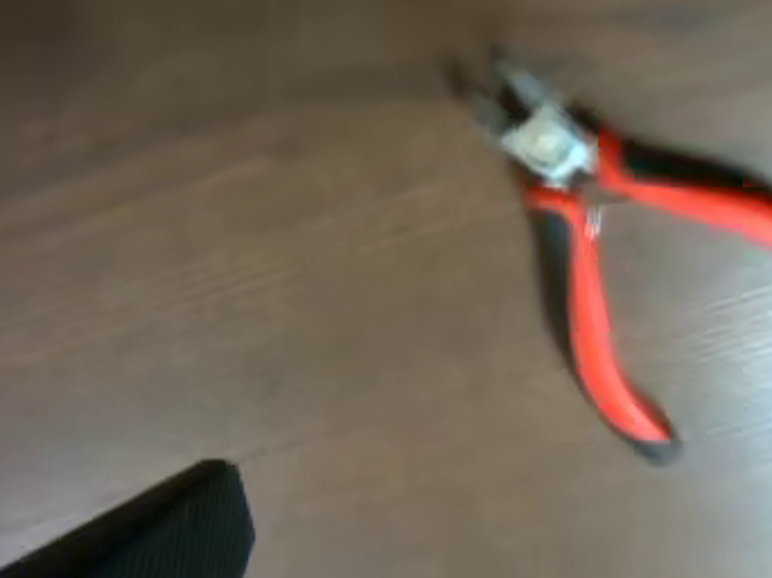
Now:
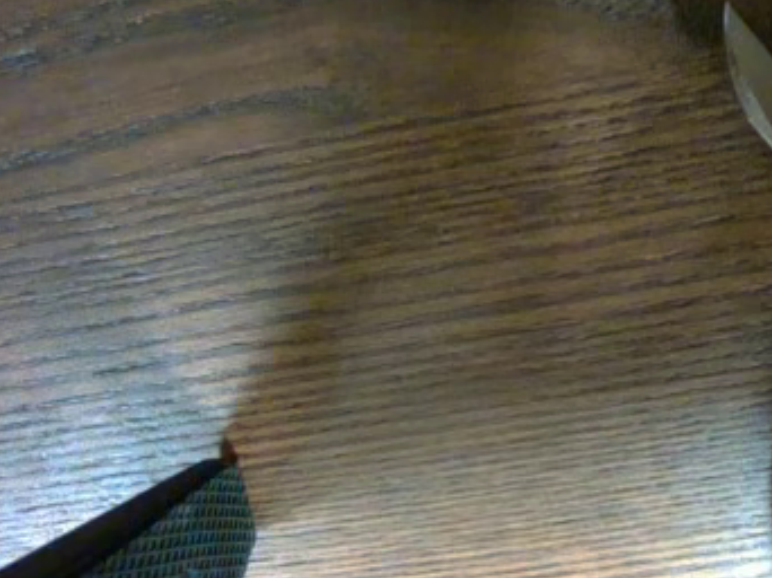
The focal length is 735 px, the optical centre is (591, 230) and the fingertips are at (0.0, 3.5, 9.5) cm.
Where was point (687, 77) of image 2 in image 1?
[456, 116]
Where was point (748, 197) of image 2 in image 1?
[493, 170]
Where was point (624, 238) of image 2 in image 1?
[443, 192]
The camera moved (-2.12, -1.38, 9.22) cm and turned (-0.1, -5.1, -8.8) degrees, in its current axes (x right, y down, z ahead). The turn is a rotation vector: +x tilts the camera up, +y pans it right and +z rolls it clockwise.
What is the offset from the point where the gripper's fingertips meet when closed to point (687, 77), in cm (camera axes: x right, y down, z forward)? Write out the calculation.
Match in image 1: (456, 116)
Lens distortion: small
Without the rotation = (456, 116) rotated by (0.1, 5.1, 8.8) degrees = (541, 102)
Disparity in x = 541 − 687 = -146 px
Pixels from centre = 541 − 591 = -50 px
Depth = (focal length × move right − pixels from centre × move ahead) ÷ disparity = (735 × (-2.12) − (-50) × 9.22) ÷ (-146) = (-1558.2 − (-461)) ÷ (-146) = -1097.2 ÷ (-146) = 7.5 cm
Right of the camera = (x − centre x) × depth ÷ focal length = (687 − 591) × 7.5 ÷ 735 = 1.0 cm
Down from the camera = (y − centre y) × depth ÷ focal length = (77 − 230) × 7.5 ÷ 735 = -1.6 cm
Offset = (right, down, depth) − fingertips = (1.0, -1.6, 7.5) − (0.0, 3.5, 9.5) = (1.0, -5.1, -2.0) cm
Between the fingers? no
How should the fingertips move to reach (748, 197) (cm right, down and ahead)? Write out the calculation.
Match in image 1: (493, 170)
Lens distortion: small
Without the rotation = (493, 170) rotated by (0.1, 5.1, 8.8) degrees = (569, 160)
Disparity in x = 569 − 748 = -179 px
Pixels from centre = 569 − 591 = -22 px
Depth = (focal length × move right − pixels from centre × move ahead) ÷ disparity = (735 × (-2.12) − (-22) × 9.22) ÷ (-179) = (-1558.2 − (-202.84)) ÷ (-179) = -1355.36 ÷ (-179) = 7.6 cm
Right of the camera = (x − centre x) × depth ÷ focal length = (748 − 591) × 7.6 ÷ 735 = 1.6 cm
Down from the camera = (y − centre y) × depth ÷ focal length = (197 − 230) × 7.6 ÷ 735 = -0.3 cm
Offset = (right, down, depth) − fingertips = (1.6, -0.3, 7.6) − (0.0, 3.5, 9.5) = (1.6, -3.8, -1.9) cm
Between the fingers? no
